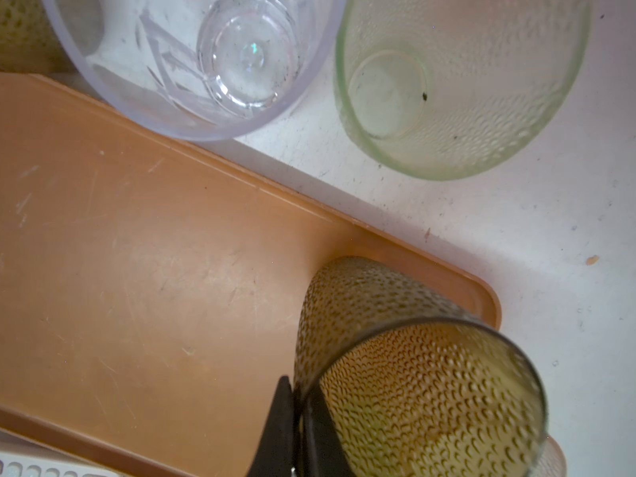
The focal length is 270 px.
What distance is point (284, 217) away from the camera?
0.171 metres

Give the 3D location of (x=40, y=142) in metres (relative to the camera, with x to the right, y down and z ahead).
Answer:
(-0.172, -0.056, 0.150)

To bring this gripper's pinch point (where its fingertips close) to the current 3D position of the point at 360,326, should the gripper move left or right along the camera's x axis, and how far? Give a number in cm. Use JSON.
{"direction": "right", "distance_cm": 2.2}

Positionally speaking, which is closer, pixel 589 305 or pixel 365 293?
pixel 365 293

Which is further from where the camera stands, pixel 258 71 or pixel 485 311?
pixel 485 311

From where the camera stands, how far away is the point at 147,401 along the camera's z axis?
20.8 centimetres

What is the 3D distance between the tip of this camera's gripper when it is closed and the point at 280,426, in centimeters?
2.5

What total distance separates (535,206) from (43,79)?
0.303 meters

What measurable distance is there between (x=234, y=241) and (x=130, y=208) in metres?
0.070

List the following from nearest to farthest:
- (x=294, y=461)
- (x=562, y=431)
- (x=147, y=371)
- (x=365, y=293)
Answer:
(x=294, y=461)
(x=365, y=293)
(x=147, y=371)
(x=562, y=431)

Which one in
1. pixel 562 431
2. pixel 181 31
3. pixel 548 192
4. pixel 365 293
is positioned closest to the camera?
pixel 365 293

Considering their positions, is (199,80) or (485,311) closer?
(199,80)

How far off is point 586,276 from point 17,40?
329 millimetres

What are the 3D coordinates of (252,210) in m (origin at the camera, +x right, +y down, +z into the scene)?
(-0.043, -0.017, 0.169)

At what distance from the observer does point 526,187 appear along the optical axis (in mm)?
176

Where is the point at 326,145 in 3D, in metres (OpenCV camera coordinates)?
(0.004, -0.053, 0.163)

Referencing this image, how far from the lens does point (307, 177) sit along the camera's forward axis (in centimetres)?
16.7

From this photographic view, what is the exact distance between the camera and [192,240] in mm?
172

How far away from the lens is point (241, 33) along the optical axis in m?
0.144

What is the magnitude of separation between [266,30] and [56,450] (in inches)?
13.44

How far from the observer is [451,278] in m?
0.188

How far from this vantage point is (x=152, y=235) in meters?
0.170

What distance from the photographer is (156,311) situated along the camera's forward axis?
0.608 feet

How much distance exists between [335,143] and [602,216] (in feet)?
0.563

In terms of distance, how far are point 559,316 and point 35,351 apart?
39.1cm

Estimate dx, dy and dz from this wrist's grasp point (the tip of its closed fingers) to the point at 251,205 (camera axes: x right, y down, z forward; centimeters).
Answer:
(-3.4, -7.0, 7.4)

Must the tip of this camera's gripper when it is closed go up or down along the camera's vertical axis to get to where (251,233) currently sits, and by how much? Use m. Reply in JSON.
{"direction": "up", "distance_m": 0.053}
